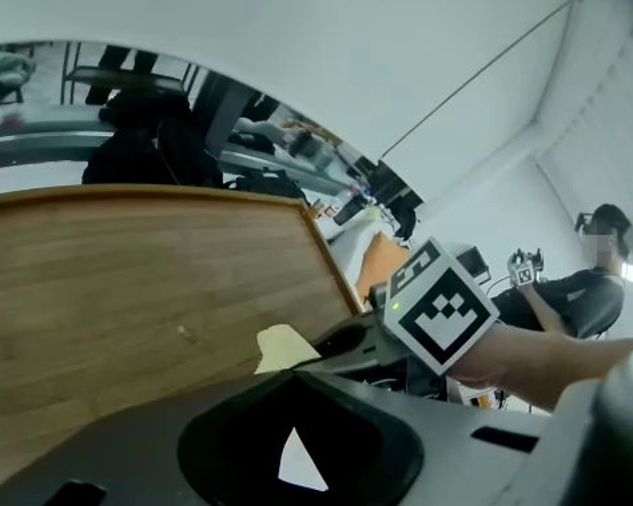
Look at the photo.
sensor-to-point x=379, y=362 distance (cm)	14.0
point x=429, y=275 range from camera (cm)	12.4
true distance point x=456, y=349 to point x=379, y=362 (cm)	5.6
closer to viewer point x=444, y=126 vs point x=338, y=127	point x=338, y=127
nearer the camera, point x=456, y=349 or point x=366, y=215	point x=456, y=349
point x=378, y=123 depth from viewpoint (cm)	81.2
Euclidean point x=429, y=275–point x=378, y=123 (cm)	92.3
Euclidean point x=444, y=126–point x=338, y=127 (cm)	78.8
